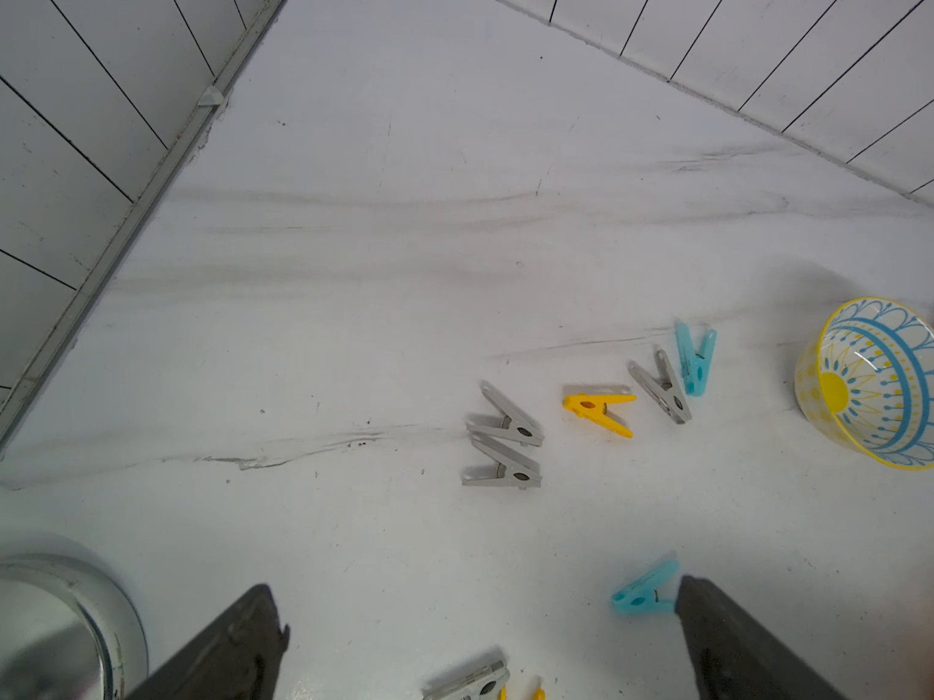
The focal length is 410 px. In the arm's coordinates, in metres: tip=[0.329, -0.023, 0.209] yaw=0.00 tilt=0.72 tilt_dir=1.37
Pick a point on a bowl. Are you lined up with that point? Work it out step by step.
Bowl: pixel (876, 386)
Where the gripper would land if lowered vertically: (417, 512)
Error right in the picture ≈ 0.377 m
Error up in the picture ≈ 0.089 m
Picture right, in the arm's axes = (cos(yaw), sin(yaw)) = (cos(0.00), sin(0.00)) = (1.000, 0.000)
Picture up, in the arm's axes = (-sin(yaw), cos(yaw)) = (0.000, 1.000)
Move = error right × picture right + error up × picture up = 0.377 × (1.000, 0.000) + 0.089 × (0.000, 1.000) = (0.377, 0.089) m
New position = tip + move = (0.329, -0.023) + (0.377, 0.089) = (0.706, 0.066) m
Length of the move = √(0.377² + 0.089²) = 0.387 m
Lined up (within 0.02 m)? 0.387 ≥ 0.02, so no
